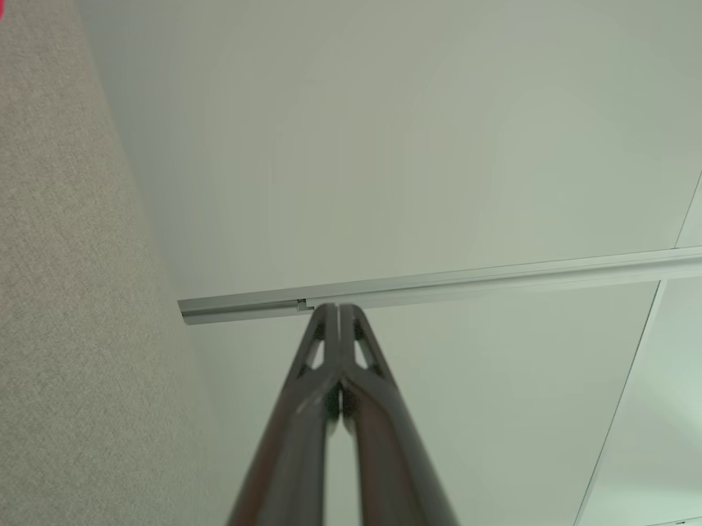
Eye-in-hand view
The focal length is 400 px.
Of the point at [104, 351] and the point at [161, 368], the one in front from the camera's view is the point at [104, 351].
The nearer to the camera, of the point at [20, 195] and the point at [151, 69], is the point at [20, 195].
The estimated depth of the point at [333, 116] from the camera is 64.5 centimeters.
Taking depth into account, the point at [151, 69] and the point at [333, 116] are 27.2 centimeters apart.
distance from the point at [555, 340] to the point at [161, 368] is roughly 85.3 centimeters
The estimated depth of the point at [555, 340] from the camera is 91.4 centimeters.
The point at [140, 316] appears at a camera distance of 33.7 centimeters.
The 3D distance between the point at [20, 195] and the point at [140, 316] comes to 14.9 centimeters.
